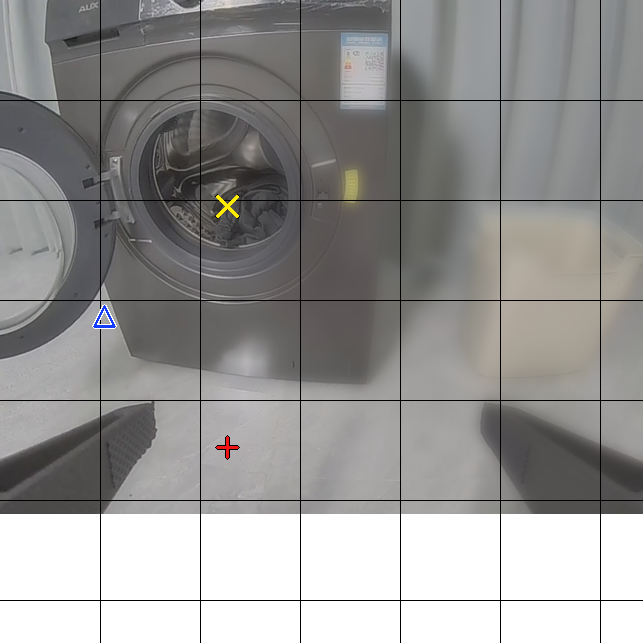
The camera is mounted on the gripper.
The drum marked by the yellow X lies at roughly 730 mm from the camera.
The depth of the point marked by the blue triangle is 983 mm.
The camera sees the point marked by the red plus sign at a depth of 648 mm.
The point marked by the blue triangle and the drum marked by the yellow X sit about 615 mm from each other.
